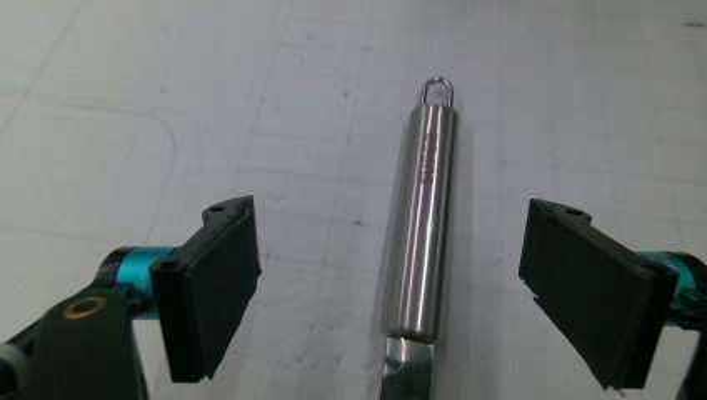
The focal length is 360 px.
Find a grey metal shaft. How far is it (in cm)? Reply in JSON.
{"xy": [414, 294], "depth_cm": 12.8}
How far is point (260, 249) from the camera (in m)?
0.155
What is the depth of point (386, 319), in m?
0.130
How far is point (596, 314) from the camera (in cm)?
7.5
